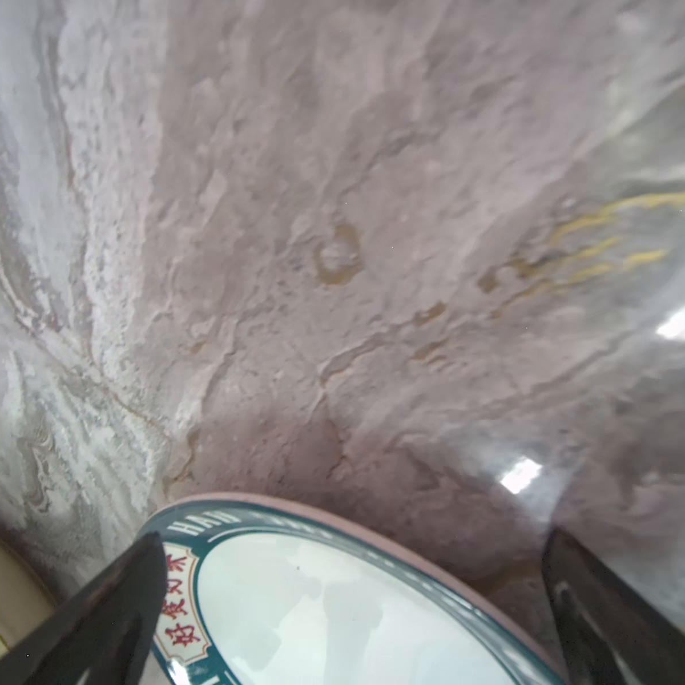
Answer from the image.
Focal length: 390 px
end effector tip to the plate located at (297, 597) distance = 5.9 cm
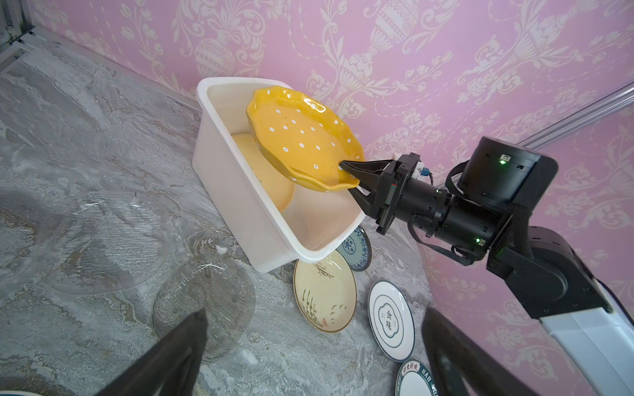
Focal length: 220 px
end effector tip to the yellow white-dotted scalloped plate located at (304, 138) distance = 29.0 cm
